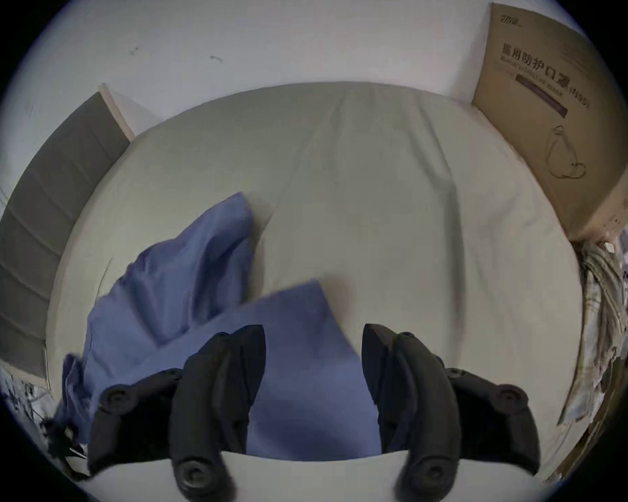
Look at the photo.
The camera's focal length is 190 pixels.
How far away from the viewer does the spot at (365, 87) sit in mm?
about 421 mm
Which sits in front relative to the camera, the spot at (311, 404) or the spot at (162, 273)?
the spot at (311, 404)
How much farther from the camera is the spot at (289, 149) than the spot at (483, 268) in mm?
about 111 mm
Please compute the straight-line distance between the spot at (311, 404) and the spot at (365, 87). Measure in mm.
about 688 mm
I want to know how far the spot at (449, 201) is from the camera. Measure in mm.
about 204 mm
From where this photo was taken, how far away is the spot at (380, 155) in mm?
about 251 mm
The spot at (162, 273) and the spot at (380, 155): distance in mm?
about 329 mm
